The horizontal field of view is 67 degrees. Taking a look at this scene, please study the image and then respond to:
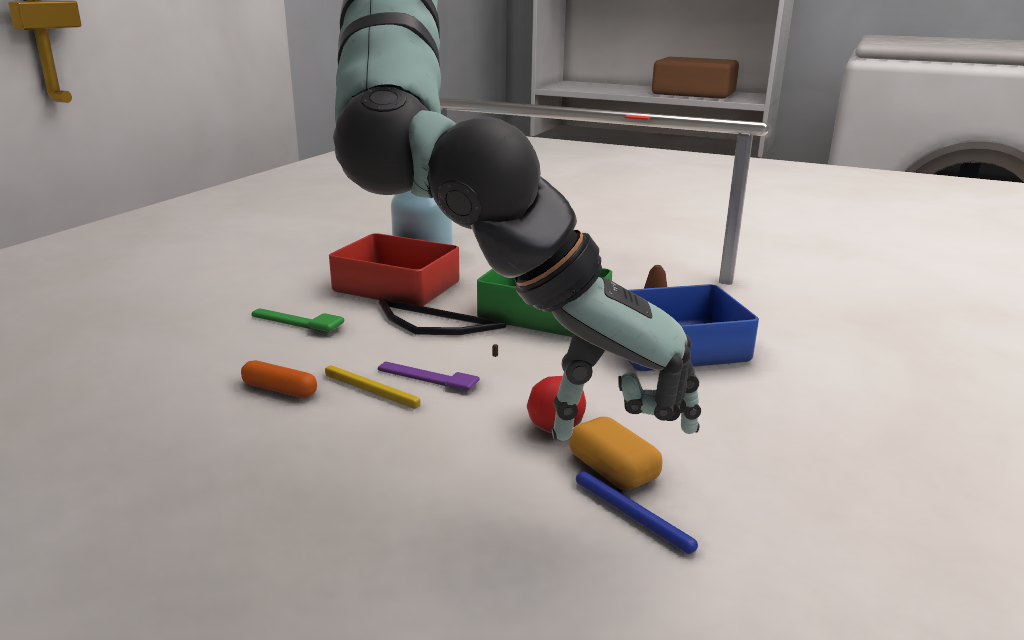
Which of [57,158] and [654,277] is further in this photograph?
[57,158]

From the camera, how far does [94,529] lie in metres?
0.625

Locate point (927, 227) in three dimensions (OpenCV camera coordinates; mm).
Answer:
(770, -171, 1446)

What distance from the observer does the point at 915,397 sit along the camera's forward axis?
2.774ft

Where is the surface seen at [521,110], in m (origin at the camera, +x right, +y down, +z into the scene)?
(0.014, -0.319, 1.189)

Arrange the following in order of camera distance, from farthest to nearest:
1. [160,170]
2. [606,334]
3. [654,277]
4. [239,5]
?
[239,5] → [160,170] → [654,277] → [606,334]

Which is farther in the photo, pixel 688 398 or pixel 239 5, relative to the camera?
pixel 239 5

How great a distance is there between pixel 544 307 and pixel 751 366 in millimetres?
446

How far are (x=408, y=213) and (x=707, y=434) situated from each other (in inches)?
23.60

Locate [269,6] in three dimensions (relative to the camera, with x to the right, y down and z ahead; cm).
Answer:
(-66.3, -85.7, 213.3)

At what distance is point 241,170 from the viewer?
2143mm

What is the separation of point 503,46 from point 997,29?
2.002 metres

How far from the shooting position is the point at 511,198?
1.668ft

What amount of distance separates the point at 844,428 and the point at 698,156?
1.348 meters

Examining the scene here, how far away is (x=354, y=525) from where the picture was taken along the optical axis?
634 millimetres

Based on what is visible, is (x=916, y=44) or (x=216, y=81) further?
(x=916, y=44)

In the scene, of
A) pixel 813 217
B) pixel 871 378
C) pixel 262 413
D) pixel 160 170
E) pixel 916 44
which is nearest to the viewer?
pixel 262 413

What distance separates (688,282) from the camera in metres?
1.162

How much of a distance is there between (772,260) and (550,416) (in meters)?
0.674

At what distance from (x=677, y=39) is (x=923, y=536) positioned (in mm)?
2940

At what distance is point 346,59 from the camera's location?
573 mm

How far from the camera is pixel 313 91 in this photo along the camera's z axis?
2.456m

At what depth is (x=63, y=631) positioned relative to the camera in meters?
0.527
